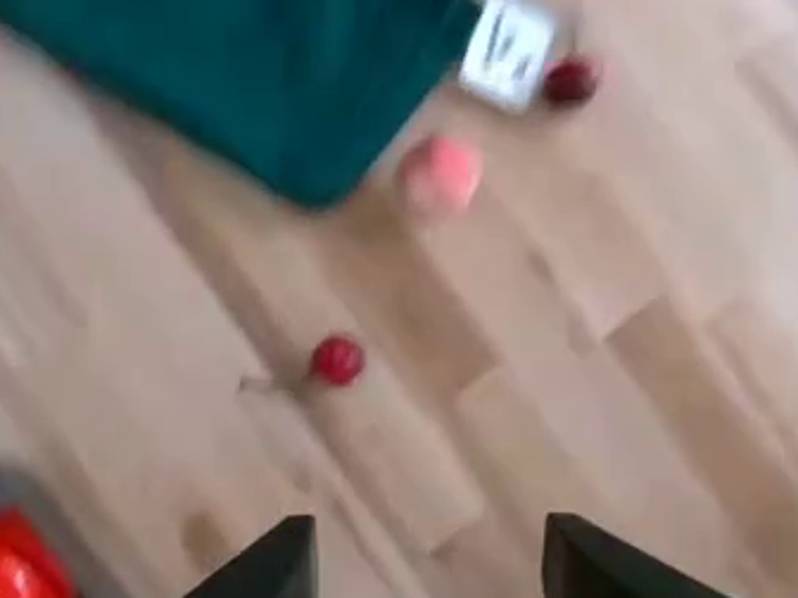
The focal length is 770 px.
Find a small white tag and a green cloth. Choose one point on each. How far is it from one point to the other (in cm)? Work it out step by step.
Small white tag: pixel (504, 65), depth ≈ 35.2 cm
Green cloth: pixel (288, 70), depth ≈ 33.6 cm
Gap across the image ≈ 9.8 cm
Depth gap = 35.2 − 33.6 = 1.6 cm
Total distance = √(gap across the image² + depth gap²) = √(9.8² + 1.6²) = 9.9 cm
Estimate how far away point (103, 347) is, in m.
0.330
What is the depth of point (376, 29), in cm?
33.6
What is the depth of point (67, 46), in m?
0.327
